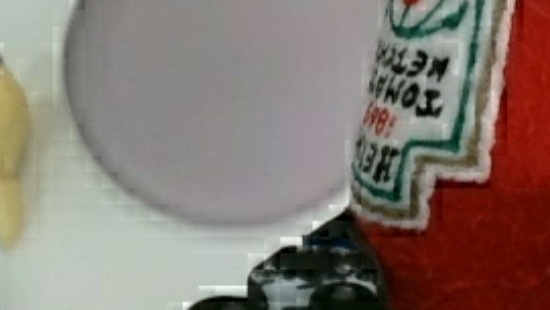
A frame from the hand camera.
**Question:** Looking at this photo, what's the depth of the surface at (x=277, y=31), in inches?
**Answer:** Around 17.6 in.

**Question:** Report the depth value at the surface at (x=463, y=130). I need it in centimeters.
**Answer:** It's 11.6 cm away.

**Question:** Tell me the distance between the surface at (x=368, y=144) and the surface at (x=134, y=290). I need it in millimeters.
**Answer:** Estimated: 399 mm.

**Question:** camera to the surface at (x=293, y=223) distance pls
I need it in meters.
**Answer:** I'd estimate 0.472 m.

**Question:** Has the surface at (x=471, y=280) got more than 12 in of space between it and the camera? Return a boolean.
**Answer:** false

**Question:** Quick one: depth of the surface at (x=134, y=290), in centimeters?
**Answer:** Estimated at 49.7 cm.

